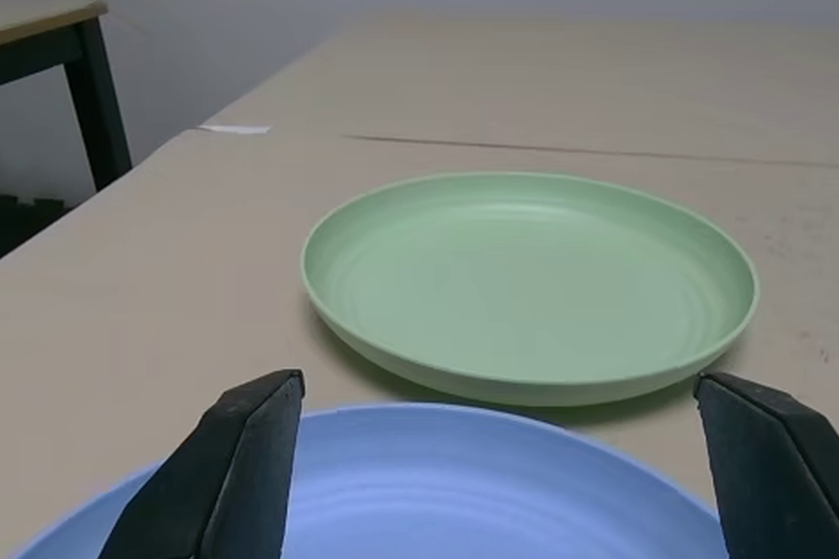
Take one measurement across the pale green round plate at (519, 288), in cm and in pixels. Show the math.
True span ≈ 18.2 cm
Edges: (304, 276), (756, 302)
Span in pixels = √((756 - 304)² + (302 - 276)²) = 453 px
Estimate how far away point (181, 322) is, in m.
0.30
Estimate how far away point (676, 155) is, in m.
0.49
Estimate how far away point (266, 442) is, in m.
0.11
